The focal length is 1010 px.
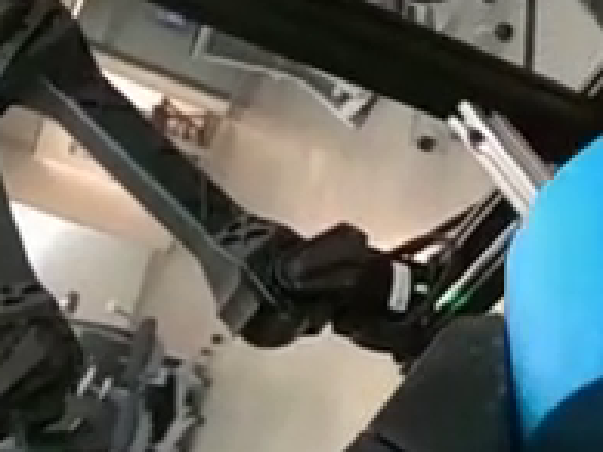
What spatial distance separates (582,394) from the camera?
74 mm

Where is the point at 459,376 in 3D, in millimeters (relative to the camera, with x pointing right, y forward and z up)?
(14, 85, -13)

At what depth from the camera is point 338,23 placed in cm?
50.3

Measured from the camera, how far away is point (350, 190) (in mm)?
3723

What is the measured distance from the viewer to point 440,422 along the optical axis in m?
0.076

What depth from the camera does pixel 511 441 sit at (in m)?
0.080

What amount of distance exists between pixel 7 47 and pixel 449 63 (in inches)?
12.44

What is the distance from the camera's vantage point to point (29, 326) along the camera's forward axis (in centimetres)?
59.4

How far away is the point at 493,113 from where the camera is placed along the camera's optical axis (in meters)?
0.526

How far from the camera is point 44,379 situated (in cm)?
58.6

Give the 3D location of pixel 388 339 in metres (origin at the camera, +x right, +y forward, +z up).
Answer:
(0.065, 0.727, -0.081)

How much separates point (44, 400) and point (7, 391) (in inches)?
0.90

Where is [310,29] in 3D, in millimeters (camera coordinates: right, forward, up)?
(6, 504, 98)

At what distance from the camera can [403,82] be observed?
0.522m
